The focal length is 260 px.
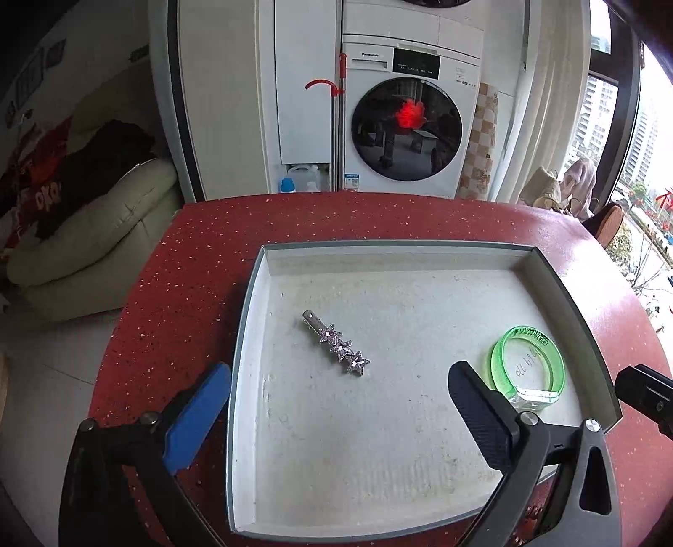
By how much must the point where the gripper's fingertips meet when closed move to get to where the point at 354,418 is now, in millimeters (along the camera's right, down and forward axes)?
(10, 48, 21)

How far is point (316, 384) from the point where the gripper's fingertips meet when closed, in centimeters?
5.0

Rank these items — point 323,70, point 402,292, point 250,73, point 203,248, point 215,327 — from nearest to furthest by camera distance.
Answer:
1. point 215,327
2. point 402,292
3. point 203,248
4. point 250,73
5. point 323,70

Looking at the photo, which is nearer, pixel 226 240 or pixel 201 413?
pixel 201 413

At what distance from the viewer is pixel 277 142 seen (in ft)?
3.22

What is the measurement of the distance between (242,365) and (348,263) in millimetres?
127

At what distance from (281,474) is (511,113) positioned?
163.5cm

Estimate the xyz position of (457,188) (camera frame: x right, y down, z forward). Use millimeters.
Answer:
(621, -524, 1204)

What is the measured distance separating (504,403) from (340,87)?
36.13 inches

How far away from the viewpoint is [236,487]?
3.78 inches

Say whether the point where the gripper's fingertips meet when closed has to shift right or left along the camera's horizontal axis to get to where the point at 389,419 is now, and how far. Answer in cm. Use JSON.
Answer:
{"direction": "right", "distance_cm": 3.2}

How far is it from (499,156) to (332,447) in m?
1.56

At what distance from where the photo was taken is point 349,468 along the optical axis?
5.07 inches

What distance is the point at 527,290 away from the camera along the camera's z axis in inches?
8.98

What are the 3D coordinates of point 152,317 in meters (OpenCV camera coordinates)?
(-0.182, 0.029, 0.204)

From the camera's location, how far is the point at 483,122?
911mm

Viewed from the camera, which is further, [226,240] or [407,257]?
[226,240]

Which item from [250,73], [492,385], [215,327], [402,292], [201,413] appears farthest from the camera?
[250,73]

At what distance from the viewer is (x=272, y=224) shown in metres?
0.30

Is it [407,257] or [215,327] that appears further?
[407,257]

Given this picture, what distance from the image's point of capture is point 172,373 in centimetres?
16.9

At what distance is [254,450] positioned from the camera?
134mm

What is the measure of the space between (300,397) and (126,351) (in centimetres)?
17.5

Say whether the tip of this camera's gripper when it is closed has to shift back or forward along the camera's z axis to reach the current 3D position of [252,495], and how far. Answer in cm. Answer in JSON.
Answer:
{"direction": "back", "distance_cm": 1.9}

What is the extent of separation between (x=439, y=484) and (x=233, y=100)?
923 mm

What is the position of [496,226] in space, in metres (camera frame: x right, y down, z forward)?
(0.223, -0.088, 0.314)

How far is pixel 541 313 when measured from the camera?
207 mm
